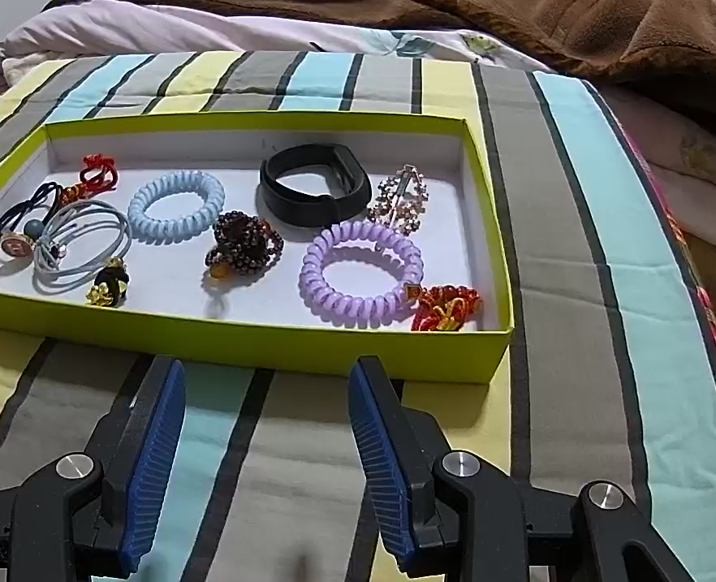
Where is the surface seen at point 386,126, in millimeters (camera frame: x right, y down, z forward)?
(18, -93, 275)

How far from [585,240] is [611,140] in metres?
0.116

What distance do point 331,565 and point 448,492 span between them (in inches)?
3.56

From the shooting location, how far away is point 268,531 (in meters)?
0.153

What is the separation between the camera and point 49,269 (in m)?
0.221

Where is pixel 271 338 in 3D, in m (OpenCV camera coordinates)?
(-0.031, 0.017, 0.176)

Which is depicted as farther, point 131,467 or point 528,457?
point 528,457

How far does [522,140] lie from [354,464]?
24.7 cm

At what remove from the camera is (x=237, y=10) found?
2.091ft

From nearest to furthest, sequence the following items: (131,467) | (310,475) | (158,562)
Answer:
(131,467), (158,562), (310,475)

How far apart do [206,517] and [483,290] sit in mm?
146

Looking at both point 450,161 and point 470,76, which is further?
point 470,76

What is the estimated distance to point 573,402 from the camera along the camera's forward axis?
18.8 cm

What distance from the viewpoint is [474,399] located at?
19.2cm

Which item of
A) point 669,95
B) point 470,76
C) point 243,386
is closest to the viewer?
point 243,386

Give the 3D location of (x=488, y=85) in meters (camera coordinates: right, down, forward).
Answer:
(0.112, -0.162, 0.375)

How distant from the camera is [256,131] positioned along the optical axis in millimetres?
281

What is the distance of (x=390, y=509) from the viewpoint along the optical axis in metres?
0.082

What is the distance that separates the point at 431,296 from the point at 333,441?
0.076 metres

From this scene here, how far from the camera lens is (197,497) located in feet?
0.522

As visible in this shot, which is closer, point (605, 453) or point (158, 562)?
point (158, 562)

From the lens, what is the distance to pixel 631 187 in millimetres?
276

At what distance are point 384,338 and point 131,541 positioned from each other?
0.117 meters
